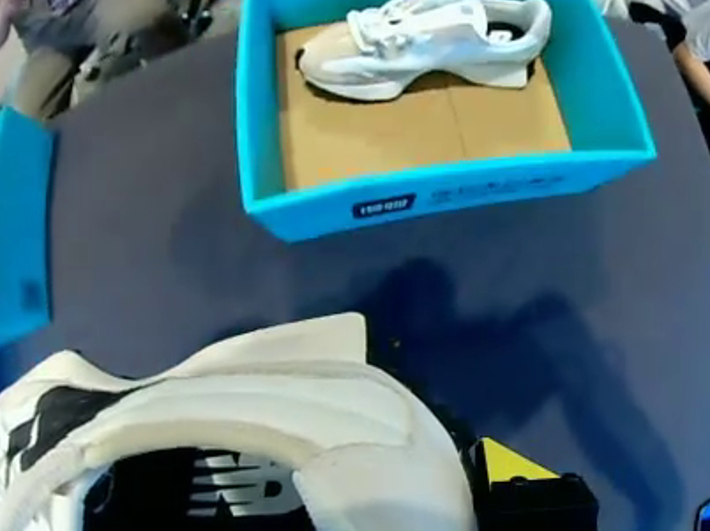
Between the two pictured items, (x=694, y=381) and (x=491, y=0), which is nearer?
(x=491, y=0)

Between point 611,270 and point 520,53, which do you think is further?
point 611,270

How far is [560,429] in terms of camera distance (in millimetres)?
370

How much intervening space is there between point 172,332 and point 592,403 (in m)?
0.53

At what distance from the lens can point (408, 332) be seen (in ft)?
1.29

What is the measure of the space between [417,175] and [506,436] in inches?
12.36

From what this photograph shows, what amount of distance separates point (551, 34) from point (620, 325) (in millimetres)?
405

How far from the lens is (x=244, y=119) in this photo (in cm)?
27.6

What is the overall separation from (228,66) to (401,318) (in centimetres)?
40.4

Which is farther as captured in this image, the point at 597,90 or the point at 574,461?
the point at 574,461

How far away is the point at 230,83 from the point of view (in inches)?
17.05

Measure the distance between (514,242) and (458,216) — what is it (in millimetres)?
73

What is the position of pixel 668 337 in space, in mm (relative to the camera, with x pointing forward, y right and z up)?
(374, 428, -94)

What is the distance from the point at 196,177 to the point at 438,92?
0.31 metres

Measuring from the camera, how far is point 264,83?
0.35m

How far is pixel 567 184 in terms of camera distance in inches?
13.65

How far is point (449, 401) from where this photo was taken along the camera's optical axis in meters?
0.38

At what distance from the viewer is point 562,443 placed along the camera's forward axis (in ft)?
1.21

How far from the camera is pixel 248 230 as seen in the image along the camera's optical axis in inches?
16.21

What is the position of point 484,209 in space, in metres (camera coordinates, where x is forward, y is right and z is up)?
(0.402, 0.145, 0.066)

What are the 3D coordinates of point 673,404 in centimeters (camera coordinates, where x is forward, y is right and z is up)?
(36.2, 45.1, -19.9)
